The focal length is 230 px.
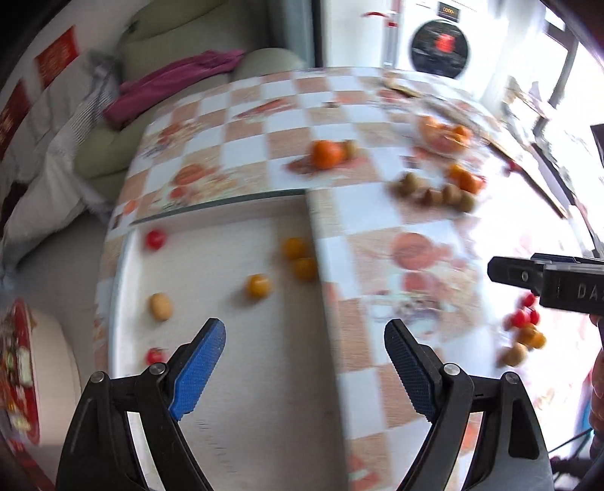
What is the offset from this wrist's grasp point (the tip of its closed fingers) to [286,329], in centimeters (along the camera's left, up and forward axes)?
(1.4, -2.5, 5.8)

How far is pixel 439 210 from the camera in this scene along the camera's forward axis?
0.234 meters

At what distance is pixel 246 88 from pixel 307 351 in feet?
1.551

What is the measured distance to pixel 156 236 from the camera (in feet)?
0.721

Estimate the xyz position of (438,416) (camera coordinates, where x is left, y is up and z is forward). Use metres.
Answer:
(-0.041, -0.048, 0.050)

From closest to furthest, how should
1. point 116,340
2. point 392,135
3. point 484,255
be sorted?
point 116,340, point 484,255, point 392,135

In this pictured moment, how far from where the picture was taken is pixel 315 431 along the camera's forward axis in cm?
15.0

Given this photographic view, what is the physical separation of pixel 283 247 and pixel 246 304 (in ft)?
0.199

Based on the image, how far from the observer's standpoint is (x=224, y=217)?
0.754 ft

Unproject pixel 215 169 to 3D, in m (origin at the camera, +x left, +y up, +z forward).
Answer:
(0.118, 0.117, 0.278)

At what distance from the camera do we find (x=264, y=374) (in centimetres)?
17.2

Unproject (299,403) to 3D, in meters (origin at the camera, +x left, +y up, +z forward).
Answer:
(0.004, -0.116, 0.161)

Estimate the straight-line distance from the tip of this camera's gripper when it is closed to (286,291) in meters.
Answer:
0.074

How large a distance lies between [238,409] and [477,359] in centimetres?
22.5

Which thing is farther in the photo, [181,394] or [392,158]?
[392,158]

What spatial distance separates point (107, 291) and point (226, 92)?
42.3 cm

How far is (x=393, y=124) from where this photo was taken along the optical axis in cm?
30.4

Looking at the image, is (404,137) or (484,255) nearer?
(484,255)

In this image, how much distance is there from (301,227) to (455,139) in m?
0.257

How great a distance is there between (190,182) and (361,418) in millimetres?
328

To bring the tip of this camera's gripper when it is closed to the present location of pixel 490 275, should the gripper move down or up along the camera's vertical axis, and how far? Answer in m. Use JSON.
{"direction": "up", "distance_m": 0.023}

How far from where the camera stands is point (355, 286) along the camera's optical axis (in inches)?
8.07

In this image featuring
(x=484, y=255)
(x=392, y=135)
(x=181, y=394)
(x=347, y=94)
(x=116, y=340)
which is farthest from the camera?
(x=347, y=94)

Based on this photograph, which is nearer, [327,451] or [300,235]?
[327,451]

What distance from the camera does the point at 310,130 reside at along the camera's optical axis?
0.300m

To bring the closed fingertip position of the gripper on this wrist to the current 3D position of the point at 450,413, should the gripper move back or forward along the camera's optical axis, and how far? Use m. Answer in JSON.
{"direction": "back", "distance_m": 0.083}

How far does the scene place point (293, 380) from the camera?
169mm
